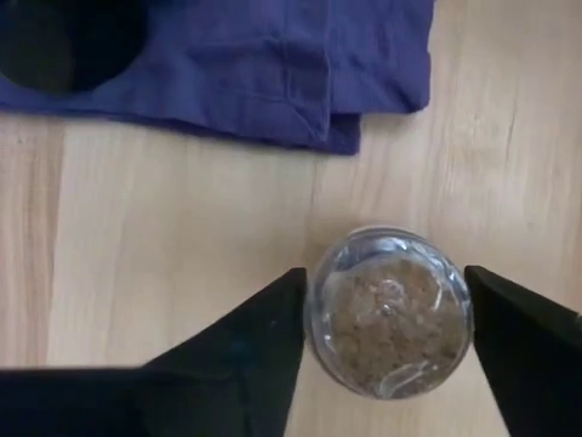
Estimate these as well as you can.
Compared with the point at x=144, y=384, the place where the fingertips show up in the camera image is higher.
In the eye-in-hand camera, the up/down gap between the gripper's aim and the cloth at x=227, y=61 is 5.9 cm up.
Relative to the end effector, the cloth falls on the left.
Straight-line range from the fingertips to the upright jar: 1.9 cm.
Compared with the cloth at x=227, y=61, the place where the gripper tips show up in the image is lower.
